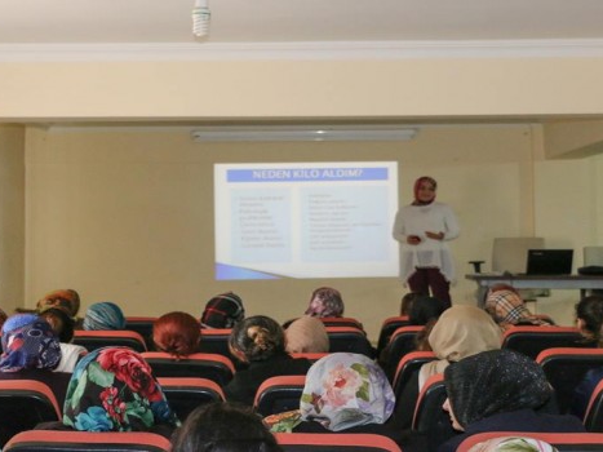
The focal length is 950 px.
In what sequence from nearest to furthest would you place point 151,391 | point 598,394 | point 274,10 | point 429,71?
point 151,391 → point 598,394 → point 274,10 → point 429,71

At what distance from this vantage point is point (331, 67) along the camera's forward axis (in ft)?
19.8

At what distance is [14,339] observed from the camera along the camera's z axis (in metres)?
3.30

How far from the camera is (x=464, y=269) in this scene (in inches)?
385

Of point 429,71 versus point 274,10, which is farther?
point 429,71

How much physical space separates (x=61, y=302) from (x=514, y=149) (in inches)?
221

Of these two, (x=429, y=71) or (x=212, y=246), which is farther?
(x=212, y=246)

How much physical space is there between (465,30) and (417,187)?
8.22ft

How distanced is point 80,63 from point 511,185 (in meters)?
5.20

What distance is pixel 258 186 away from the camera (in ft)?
31.5

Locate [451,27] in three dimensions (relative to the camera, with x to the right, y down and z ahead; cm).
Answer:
(88, -117, 553)

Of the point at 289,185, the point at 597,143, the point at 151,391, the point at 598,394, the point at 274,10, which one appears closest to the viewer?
the point at 151,391

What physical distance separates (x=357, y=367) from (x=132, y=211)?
7.50 m

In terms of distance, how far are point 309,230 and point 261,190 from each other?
0.63m

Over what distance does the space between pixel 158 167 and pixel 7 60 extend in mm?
3733

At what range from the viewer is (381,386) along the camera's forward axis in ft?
8.43

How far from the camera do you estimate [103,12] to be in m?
5.12

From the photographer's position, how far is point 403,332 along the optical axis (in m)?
4.58

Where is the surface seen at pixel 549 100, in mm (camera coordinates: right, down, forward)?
(1575, -801, 5950)

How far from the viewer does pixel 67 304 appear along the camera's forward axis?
572cm

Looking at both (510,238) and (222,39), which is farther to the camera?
(510,238)

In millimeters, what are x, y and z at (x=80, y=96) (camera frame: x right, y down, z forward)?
(-1396, -822, 6067)

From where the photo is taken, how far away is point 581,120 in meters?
8.31
